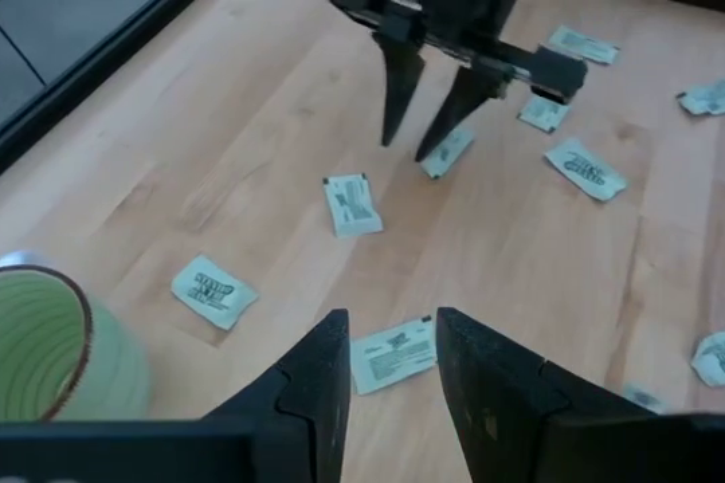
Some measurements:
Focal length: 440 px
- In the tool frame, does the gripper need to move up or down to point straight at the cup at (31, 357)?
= down
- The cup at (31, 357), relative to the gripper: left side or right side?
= left
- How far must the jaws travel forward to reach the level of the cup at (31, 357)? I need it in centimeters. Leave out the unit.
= 11.2
